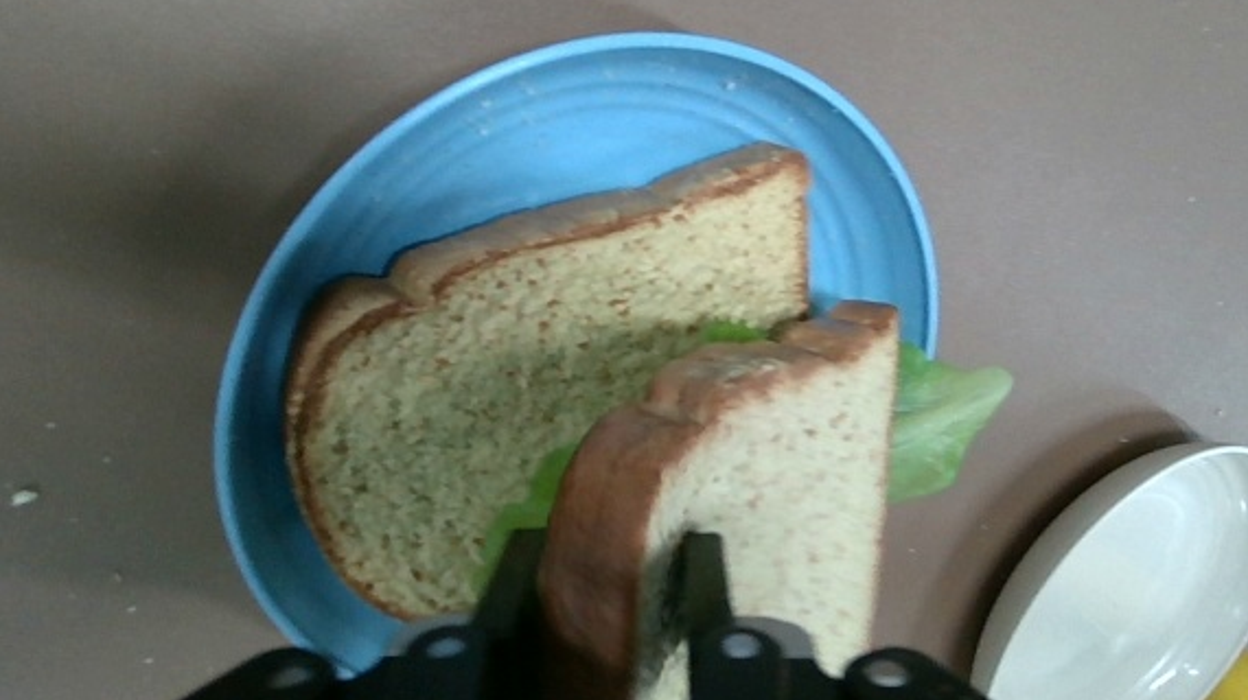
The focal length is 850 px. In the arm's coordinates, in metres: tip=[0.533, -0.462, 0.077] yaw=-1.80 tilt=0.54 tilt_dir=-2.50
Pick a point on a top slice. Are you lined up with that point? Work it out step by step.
Top slice: at (749, 537)
Going straight down, the gripper lands at: (525, 414)
Offset right in the picture ≈ 0.025 m
Offset up in the picture ≈ 0.008 m (measured in the arm's xy plane; from this camera angle, the point appears below the landing spot)
Picture right, in the arm's axes = (cos(yaw), sin(yaw)) = (cos(-1.80), sin(-1.80)) = (-0.227, -0.974)
Picture up, in the arm's axes = (-sin(yaw), cos(yaw)) = (0.974, -0.227)
Move = offset right × picture right + offset up × picture up = 0.025 × (-0.227, -0.974) + 0.008 × (0.974, -0.227) = (0.002, -0.026) m
Target = tip + move = (0.533, -0.462) + (0.002, -0.026) = (0.535, -0.488) m
Length of the move = √(0.002² + (-0.026)²) = 0.026 m
Lined up (within 0.02 m)? 0.026 ≥ 0.02, so no
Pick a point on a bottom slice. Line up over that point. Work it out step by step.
Bottom slice: at (511, 381)
Going straight down, the gripper lands at: (525, 414)
Offset right in the picture ≈ -0.002 m
Offset up in the picture ≈ 0.010 m
Picture right, in the arm's axes = (cos(yaw), sin(yaw)) = (cos(-1.80), sin(-1.80)) = (-0.227, -0.974)
Picture up, in the arm's axes = (-sin(yaw), cos(yaw)) = (0.974, -0.227)
Move = offset right × picture right + offset up × picture up = -0.002 × (-0.227, -0.974) + 0.010 × (0.974, -0.227) = (0.010, 0.000) m
Target = tip + move = (0.533, -0.462) + (0.010, 0.000) = (0.543, -0.462) m
Length of the move = √(0.010² + 0.000²) = 0.010 m
Already lined up (within 0.02 m)? 0.010 < 0.02, so yes
